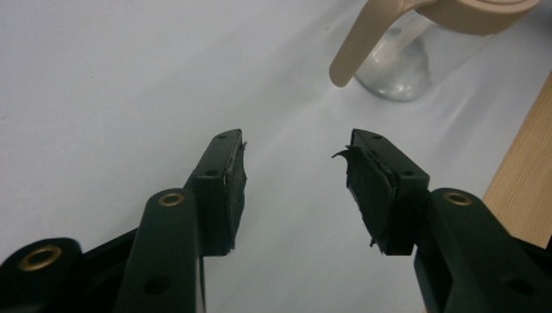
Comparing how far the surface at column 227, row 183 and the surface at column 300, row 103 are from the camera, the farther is the surface at column 300, row 103.
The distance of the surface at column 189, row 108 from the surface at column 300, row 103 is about 8.0 cm.
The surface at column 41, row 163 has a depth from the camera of 16.5 cm.
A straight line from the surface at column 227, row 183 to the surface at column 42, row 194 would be 14.4 cm long.
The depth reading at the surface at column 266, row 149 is 19.3 cm.
